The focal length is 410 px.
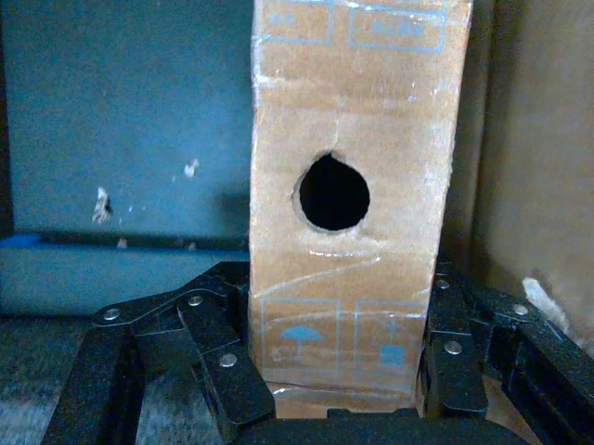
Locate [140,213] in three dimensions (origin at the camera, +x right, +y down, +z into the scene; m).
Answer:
(-0.094, -0.005, 0.252)

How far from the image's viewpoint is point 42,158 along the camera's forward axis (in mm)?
247

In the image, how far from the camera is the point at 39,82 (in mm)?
240

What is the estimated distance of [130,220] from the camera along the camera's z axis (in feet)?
0.828

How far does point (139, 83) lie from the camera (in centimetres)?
24.1

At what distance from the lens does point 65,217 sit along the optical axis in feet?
0.823

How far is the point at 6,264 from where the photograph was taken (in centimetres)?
23.7

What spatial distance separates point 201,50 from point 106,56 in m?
0.054

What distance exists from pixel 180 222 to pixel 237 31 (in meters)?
0.118

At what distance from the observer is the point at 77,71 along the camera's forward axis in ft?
0.785

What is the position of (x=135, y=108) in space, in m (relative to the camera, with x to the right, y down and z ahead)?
(-0.094, -0.066, 0.243)

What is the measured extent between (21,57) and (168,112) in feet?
0.276

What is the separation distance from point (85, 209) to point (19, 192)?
39mm

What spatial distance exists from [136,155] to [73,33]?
0.242 feet

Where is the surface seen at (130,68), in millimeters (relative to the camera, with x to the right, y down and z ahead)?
(-95, -89, 239)

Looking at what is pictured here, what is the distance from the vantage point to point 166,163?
0.816 ft

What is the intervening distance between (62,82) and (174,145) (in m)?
0.070

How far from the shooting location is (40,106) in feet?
0.795
